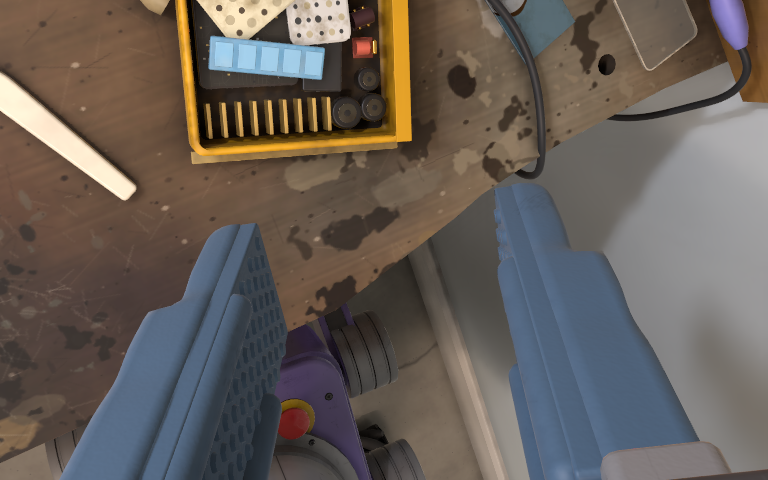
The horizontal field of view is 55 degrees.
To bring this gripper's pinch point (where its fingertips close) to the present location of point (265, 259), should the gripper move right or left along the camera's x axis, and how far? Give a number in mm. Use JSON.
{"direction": "left", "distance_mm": 24}

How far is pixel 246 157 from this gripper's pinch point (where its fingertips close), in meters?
0.167

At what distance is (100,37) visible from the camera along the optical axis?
284 mm

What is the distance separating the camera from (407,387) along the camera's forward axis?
124.1 centimetres

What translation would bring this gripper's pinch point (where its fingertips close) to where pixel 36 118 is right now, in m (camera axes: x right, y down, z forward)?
(-0.132, -0.051, 0.125)

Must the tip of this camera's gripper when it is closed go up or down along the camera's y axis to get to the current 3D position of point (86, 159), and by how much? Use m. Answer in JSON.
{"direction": "up", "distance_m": 0.036}

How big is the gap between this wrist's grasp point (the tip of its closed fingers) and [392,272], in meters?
1.034

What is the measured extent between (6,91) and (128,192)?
0.057 metres

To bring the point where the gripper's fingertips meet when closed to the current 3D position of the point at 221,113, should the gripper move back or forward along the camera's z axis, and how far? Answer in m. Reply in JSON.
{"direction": "forward", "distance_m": 0.144}

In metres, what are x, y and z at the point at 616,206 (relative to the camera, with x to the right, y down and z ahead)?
(0.187, -0.027, 0.593)

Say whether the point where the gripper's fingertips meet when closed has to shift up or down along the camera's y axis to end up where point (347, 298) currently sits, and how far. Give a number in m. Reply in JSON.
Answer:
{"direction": "down", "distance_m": 0.022}

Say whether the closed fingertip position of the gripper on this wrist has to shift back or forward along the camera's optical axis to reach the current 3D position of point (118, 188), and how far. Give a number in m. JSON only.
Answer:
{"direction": "forward", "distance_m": 0.140}

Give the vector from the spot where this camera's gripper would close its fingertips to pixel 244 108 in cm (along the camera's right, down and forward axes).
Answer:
(-5.8, -6.0, 15.3)

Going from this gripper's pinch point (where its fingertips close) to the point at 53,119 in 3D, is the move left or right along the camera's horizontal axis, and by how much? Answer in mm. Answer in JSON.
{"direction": "left", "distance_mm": 126}

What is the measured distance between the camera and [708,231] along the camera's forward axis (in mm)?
500

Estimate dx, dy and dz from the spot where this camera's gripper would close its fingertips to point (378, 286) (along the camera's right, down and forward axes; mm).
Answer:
(-9, 70, 1030)

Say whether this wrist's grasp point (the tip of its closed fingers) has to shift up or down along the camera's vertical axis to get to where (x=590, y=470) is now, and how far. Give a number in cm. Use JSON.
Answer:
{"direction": "down", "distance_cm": 2.0}

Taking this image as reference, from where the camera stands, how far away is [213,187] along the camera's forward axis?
0.311 metres
